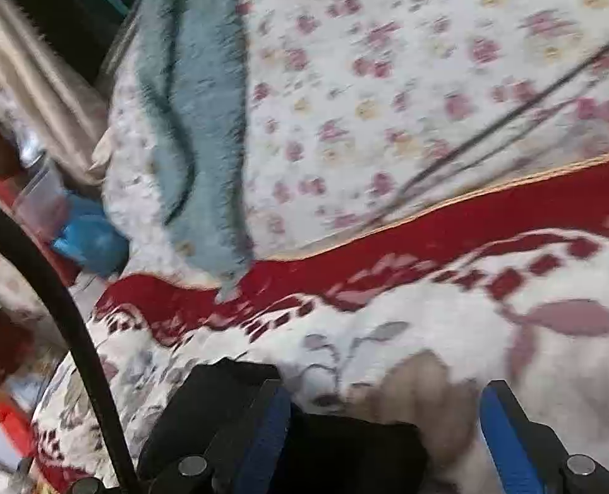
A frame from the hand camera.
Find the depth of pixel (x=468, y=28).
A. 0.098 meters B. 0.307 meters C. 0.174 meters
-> B
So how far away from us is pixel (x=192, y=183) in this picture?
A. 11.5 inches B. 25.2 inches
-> B
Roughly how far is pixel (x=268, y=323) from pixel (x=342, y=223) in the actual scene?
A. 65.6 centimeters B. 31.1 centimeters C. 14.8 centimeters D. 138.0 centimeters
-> C
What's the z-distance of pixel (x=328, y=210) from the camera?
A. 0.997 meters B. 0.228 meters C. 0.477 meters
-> C
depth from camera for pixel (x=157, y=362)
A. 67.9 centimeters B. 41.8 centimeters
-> A
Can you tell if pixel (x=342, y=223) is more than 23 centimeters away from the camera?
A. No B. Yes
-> B
